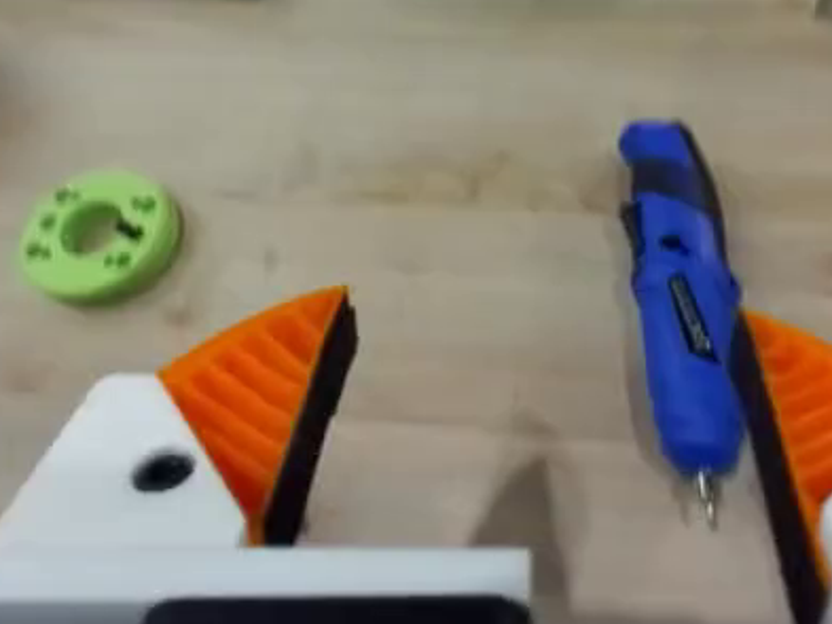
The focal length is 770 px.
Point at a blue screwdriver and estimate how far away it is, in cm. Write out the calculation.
Location: (686, 290)
Endpoints: (659, 122), (719, 500)
Span in pixels = sqrt((719 - 659)^2 + (500 - 122)^2) = 383 px
Actual span ≈ 20.8 cm
Depth = focal length * actual span / span in pixels = 770 * 20.8 / 383 = 41.8 cm
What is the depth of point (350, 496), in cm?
39.3
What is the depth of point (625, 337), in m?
0.422
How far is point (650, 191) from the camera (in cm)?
42.6
